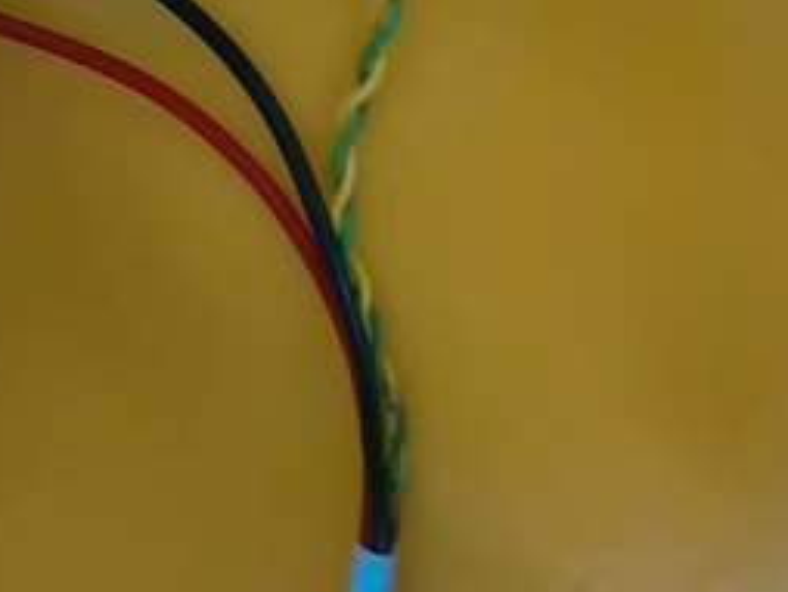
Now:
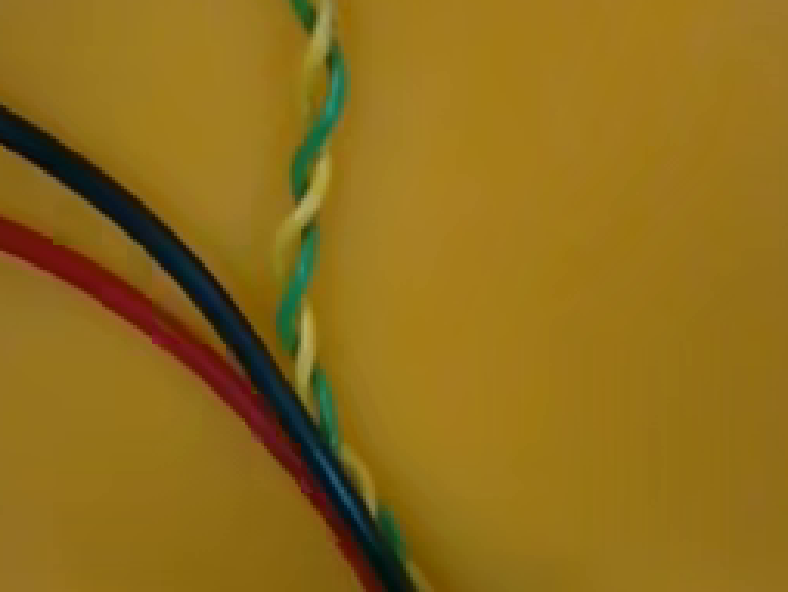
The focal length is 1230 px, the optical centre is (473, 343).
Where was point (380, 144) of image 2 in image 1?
[427, 52]
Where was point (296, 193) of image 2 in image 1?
[358, 80]
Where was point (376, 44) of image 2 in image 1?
out of view
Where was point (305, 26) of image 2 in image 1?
out of view
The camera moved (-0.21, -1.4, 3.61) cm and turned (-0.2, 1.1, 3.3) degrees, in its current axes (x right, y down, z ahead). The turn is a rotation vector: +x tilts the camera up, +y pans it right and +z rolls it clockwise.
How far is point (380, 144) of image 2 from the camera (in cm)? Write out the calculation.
In image 1: (427, 52)
Lens distortion: small
Without the rotation = (427, 52) rotated by (0.2, -1.1, -3.3) degrees = (386, 51)
Disparity in y = 51 − 144 = -93 px
Pixels from centre = 51 − 343 = -292 px
Depth = (focal length × move down − pixels from centre × move ahead) ÷ disparity = (1230 × (-1.4) − (-292) × 3.61) ÷ (-93) = (-1722 − (-1054.12)) ÷ (-93) = -667.88 ÷ (-93) = 7.2 cm
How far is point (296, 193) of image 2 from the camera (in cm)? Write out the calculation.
In image 1: (358, 80)
Lens distortion: small
Without the rotation = (358, 80) rotated by (0.2, -1.1, -3.3) degrees = (319, 83)
Disparity in y = 83 − 193 = -110 px
Pixels from centre = 83 − 343 = -260 px
Depth = (focal length × move down − pixels from centre × move ahead) ÷ disparity = (1230 × (-1.4) − (-260) × 3.61) ÷ (-110) = (-1722 − (-938.6)) ÷ (-110) = -783.4 ÷ (-110) = 7.1 cm
